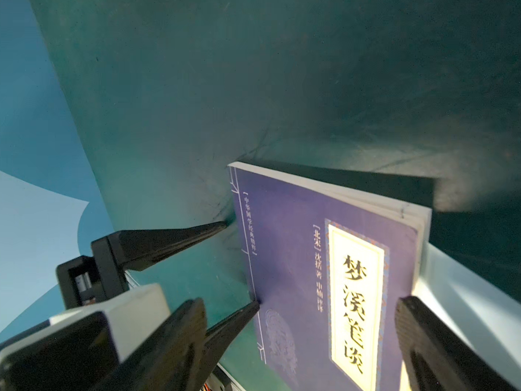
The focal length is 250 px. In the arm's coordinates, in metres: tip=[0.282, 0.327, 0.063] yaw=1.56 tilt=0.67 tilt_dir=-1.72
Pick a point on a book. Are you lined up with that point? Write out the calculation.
Book: at (332, 243)
Where the gripper would land, going straight down: (346, 261)
Error right in the image ≈ -0.009 m
Error up in the image ≈ 0.006 m
Image right, in the arm's axes = (cos(yaw), sin(yaw)) = (cos(1.56), sin(1.56)) = (0.011, 1.000)
Image up, in the arm's axes = (-sin(yaw), cos(yaw)) = (-1.000, 0.011)
Move = error right × image right + error up × image up = -0.009 × (0.011, 1.000) + 0.006 × (-1.000, 0.011) = (-0.006, -0.009) m
New position = tip + move = (0.282, 0.327) + (-0.006, -0.009) = (0.276, 0.318) m
Distance to move = √((-0.006)² + (-0.009)²) = 0.011 m
Lined up (within 0.02 m)? 0.011 < 0.02, so yes
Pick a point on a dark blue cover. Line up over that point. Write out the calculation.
Dark blue cover: at (286, 210)
Where the gripper would land, going straight down: (346, 261)
Error right in the image ≈ -0.042 m
Error up in the image ≈ 0.013 m
Image right, in the arm's axes = (cos(yaw), sin(yaw)) = (cos(1.56), sin(1.56)) = (0.011, 1.000)
Image up, in the arm's axes = (-sin(yaw), cos(yaw)) = (-1.000, 0.011)
Move = error right × image right + error up × image up = -0.042 × (0.011, 1.000) + 0.013 × (-1.000, 0.011) = (-0.013, -0.042) m
New position = tip + move = (0.282, 0.327) + (-0.013, -0.042) = (0.269, 0.285) m
Distance to move = √((-0.013)² + (-0.042)²) = 0.044 m
Lined up already (within 0.02 m)? 0.044 ≥ 0.02, so no
